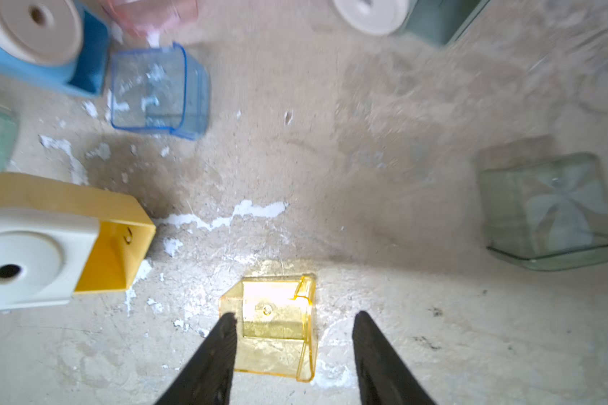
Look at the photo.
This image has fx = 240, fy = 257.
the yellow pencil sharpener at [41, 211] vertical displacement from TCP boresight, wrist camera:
1 inch up
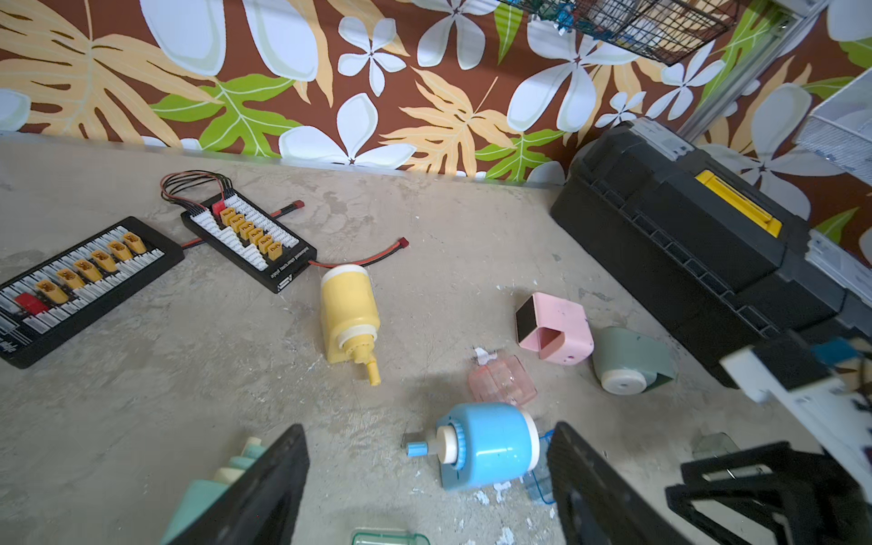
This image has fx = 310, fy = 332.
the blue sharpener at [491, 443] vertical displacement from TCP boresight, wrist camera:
5 inches down
